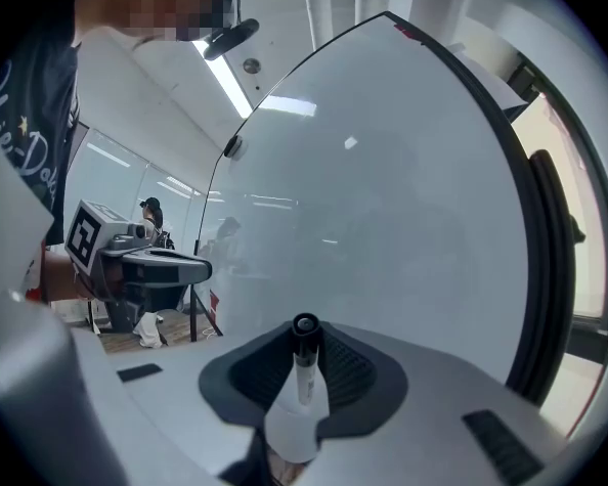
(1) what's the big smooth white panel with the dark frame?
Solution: it's a whiteboard.
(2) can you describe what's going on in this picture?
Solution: it's a fisheye view from a gripper holding a marker in front of a large blank whiteboard. on the left, someone in a dark shirt is near another handheld device with a patterned block on it, and another person is in the background. the room is bright, with long ceiling lights.
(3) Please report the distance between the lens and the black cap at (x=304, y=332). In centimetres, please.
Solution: 9.7 cm
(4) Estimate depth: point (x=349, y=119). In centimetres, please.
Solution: 19.2 cm
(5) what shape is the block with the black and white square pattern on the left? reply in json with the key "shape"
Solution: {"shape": "cube"}
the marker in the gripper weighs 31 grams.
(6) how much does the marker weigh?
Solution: 31 grams
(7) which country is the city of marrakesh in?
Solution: marrakesh is in morocco.
